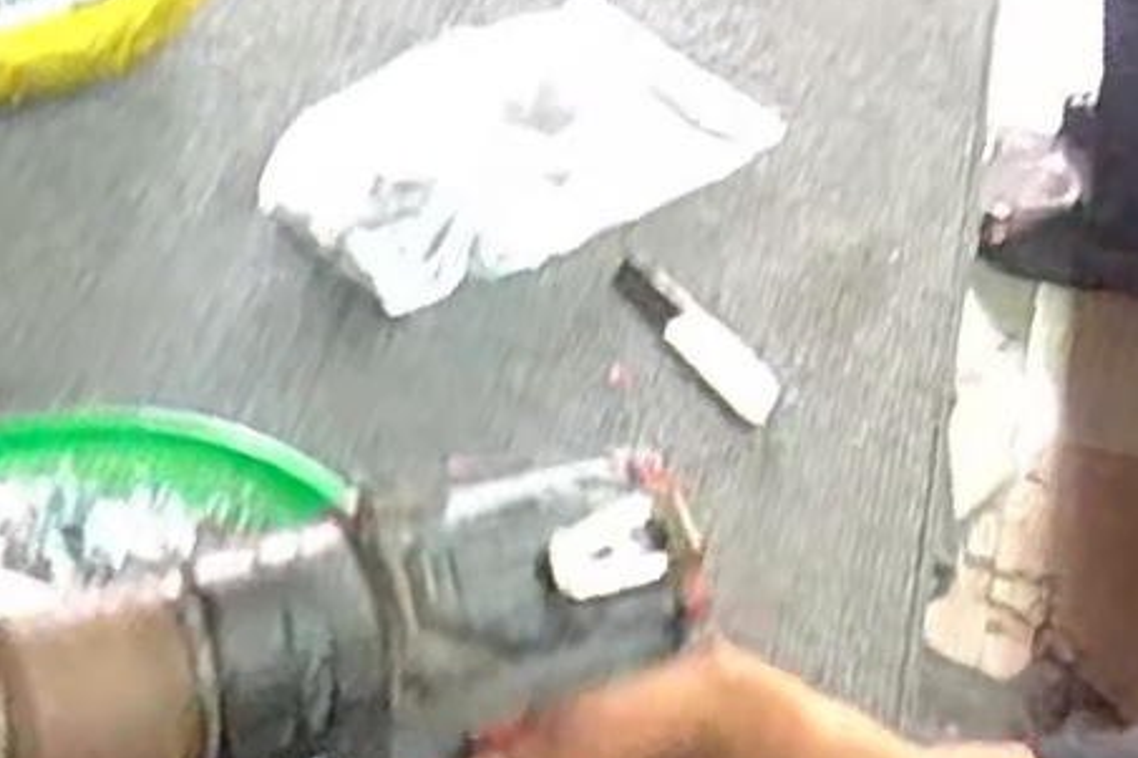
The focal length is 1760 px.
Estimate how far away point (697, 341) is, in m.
0.73
